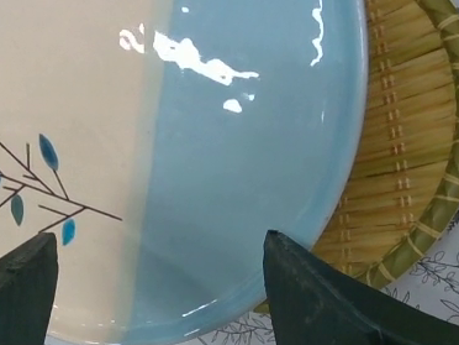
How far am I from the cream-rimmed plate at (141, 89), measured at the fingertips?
I estimate 5.2 centimetres.
